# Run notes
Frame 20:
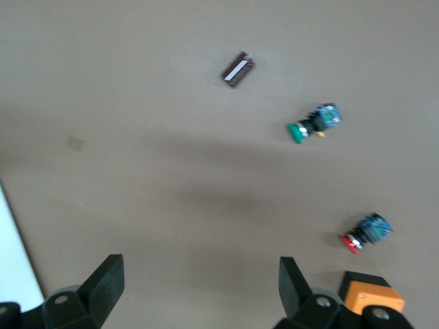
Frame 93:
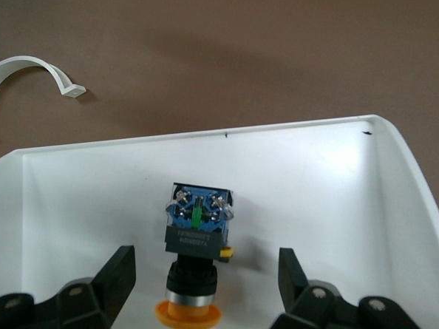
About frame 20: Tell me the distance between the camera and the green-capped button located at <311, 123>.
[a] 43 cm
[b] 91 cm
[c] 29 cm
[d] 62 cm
a

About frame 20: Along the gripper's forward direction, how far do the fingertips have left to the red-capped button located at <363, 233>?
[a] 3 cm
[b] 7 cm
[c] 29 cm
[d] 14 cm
c

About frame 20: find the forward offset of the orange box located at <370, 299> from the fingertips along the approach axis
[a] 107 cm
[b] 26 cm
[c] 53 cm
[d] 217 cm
b

